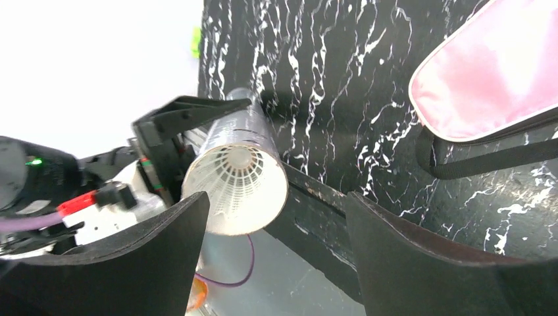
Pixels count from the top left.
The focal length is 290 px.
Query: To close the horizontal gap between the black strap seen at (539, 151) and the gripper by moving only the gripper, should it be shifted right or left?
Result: right
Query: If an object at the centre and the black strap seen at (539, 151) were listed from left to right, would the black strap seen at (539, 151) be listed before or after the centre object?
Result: after
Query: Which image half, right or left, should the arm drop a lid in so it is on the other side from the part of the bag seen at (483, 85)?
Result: left
